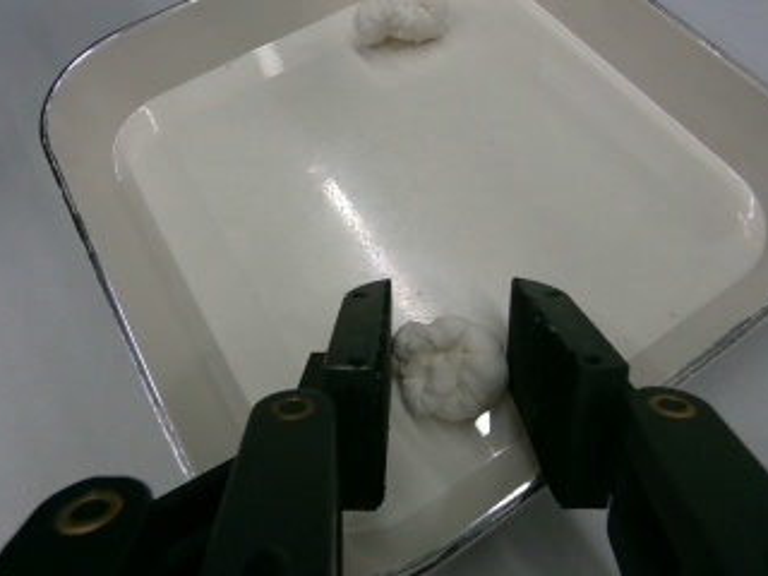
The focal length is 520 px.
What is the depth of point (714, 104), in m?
0.13
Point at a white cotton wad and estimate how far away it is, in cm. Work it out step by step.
Location: (447, 354)
Edge pixels: (443, 317), (460, 418)
Span in pixels = sqrt((460 - 443)^2 + (418 - 317)^2) = 102 px
True span ≈ 2.0 cm
Distance = focal length * true span / span in pixels = 520 * 2.0 / 102 = 10.2 cm
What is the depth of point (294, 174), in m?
0.14
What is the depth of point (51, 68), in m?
0.16
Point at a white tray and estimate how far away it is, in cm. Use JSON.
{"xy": [555, 150], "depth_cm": 13.5}
